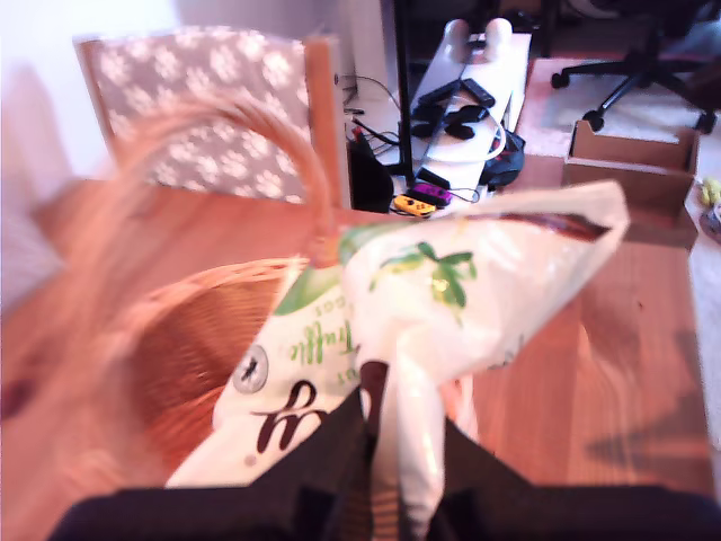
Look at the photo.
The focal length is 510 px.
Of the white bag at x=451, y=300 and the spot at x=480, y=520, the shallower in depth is the spot at x=480, y=520.
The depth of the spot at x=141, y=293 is 487 mm.
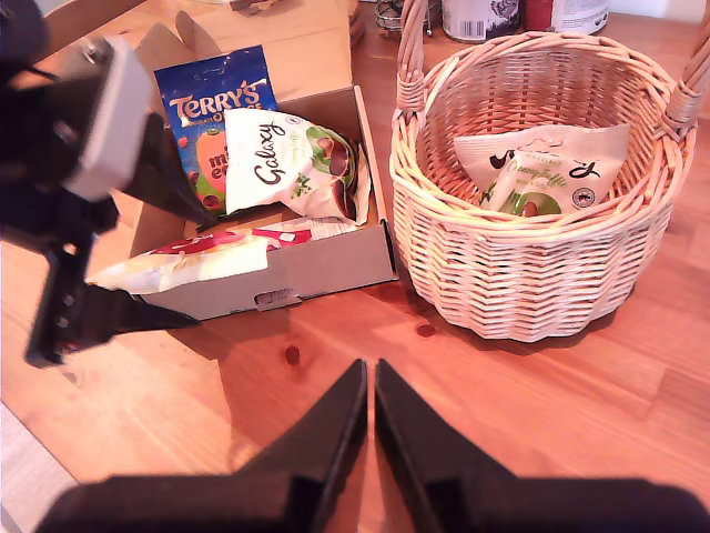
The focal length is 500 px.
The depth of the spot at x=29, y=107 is 210 mm.
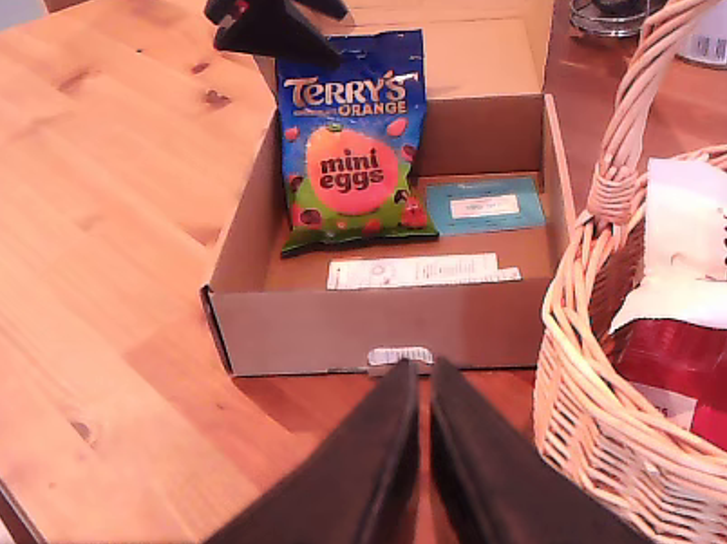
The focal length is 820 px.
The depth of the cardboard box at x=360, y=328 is 426 mm.
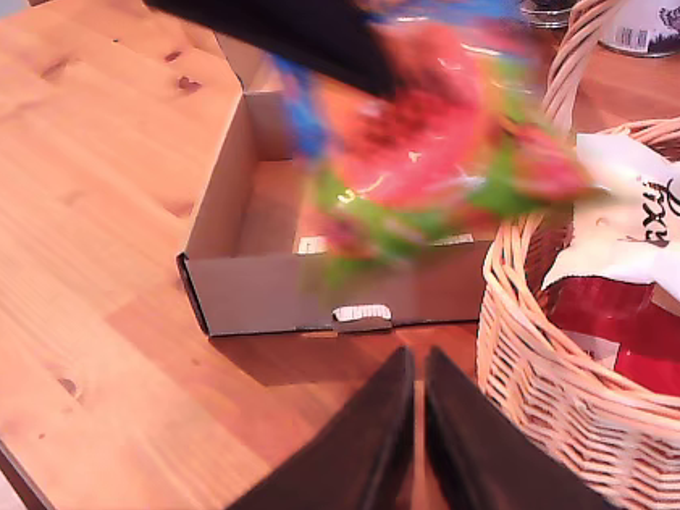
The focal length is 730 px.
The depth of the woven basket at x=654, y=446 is 252 mm.
